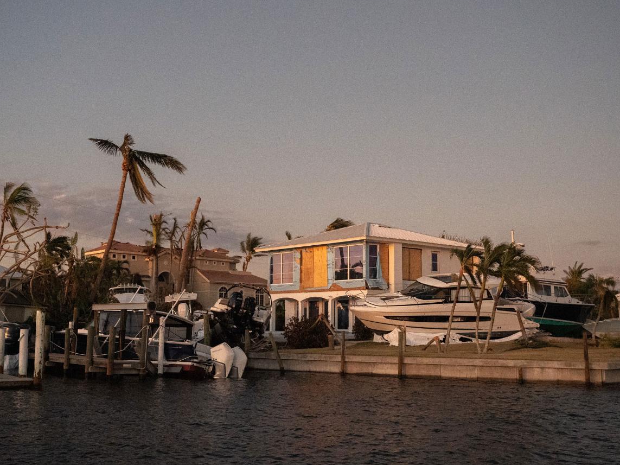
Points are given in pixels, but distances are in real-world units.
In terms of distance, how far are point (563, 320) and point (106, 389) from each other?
25.6 m

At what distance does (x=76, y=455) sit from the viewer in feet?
45.2

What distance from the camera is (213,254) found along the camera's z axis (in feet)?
260

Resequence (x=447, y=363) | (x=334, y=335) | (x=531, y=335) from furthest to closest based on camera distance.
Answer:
(x=334, y=335), (x=531, y=335), (x=447, y=363)

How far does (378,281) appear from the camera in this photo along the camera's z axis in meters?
38.8

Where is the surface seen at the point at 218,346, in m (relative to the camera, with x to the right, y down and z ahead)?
(-3.95, 4.91, 28.77)

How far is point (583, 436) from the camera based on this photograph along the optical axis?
1558 cm

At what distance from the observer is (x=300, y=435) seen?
1620cm

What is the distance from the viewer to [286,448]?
48.6ft

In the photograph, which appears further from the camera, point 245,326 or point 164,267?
point 164,267

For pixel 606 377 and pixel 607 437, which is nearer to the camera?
pixel 607 437

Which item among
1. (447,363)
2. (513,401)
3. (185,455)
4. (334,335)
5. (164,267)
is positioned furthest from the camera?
(164,267)

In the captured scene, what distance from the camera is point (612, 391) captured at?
71.7ft

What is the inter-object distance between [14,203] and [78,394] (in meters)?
17.0

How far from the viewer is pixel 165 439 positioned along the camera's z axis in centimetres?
1569

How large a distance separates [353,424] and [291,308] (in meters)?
26.5

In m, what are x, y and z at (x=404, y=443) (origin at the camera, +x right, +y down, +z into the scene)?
(2.13, 4.76, 15.18)

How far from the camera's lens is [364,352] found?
97.3ft

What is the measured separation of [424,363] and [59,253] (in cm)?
2747

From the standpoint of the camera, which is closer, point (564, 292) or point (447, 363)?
point (447, 363)

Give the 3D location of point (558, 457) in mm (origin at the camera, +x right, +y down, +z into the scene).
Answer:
(5084, 4601, 13791)

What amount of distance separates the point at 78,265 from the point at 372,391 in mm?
25392

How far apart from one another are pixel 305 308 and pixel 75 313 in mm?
16656
